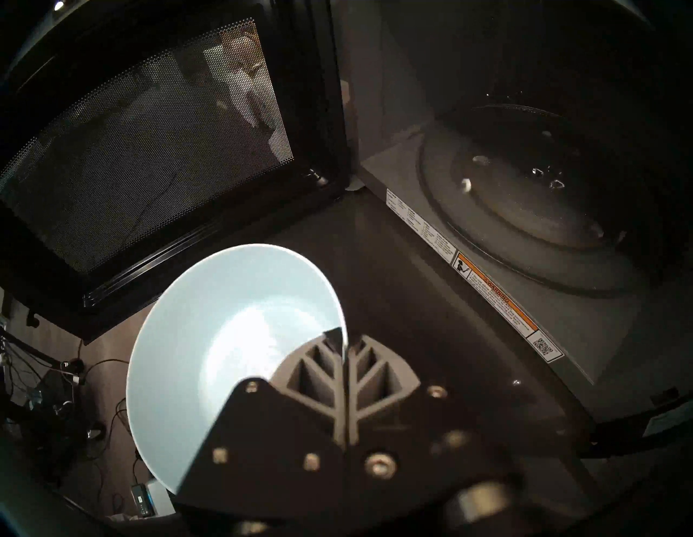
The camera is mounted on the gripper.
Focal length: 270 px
[request] Of the spot at 234,338 and the spot at 424,28, which has the smaller depth?
[reply] The spot at 234,338 is nearer.
[request] Is the spot at 260,39 farther from the camera than the spot at 174,295, or is it the other way around?
[reply] the spot at 260,39
[request] Say whether the spot at 153,263 is located less than 10 cm from the camera that shot this.
[reply] No
[request] What's the straight distance from the spot at 174,295 over to the spot at 345,310? Report lengths in centimeters.
[reply] About 17.7 cm.
[request] Say the depth of the spot at 491,73. Report lengths in centimeters.
[reply] Roughly 36.0 cm.
[request] the camera and the spot at 345,310 more than 17 cm apart?
[reply] Yes
[request] What is the Euclidean distance between the spot at 234,338 and the spot at 153,263? Report lengths in centimeters.
[reply] About 19.9 cm.
[request] What's the as-the-crow-flies distance from the spot at 491,73 to the spot at 260,39? Report lengths in centimeters.
[reply] About 36.0 cm, straight-line.
